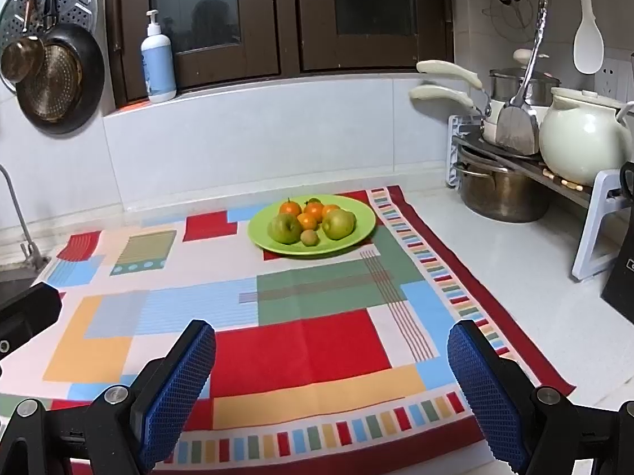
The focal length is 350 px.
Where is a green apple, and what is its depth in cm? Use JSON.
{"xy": [337, 223], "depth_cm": 55.2}
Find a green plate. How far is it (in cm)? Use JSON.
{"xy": [366, 218], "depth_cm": 60.5}
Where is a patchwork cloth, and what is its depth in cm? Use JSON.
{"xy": [331, 386], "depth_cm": 31.7}
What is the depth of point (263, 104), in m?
0.628
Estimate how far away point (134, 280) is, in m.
0.494
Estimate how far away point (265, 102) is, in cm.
62.6
